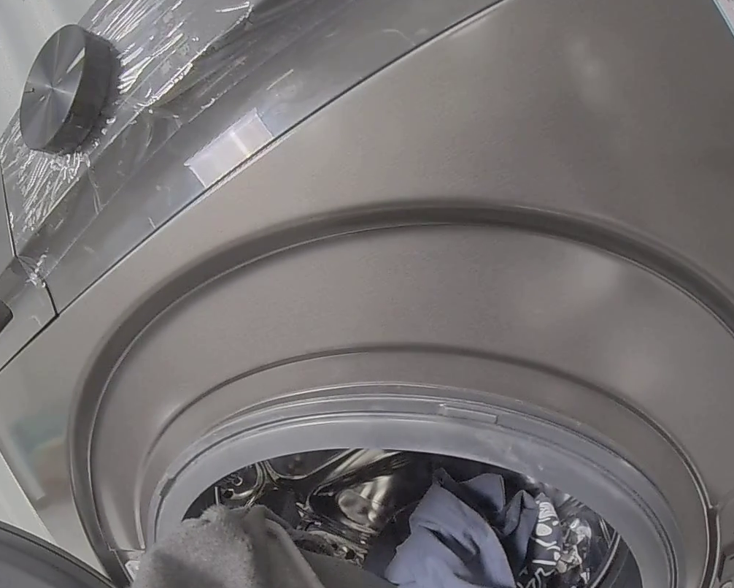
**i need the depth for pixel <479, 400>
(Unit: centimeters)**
14.2 centimeters

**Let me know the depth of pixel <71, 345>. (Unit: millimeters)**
161 millimeters

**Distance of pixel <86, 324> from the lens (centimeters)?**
15.6 centimeters

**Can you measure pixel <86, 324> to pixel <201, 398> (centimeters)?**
7.3 centimeters

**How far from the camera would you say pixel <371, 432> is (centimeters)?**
14.6 centimeters

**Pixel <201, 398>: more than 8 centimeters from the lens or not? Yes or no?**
yes

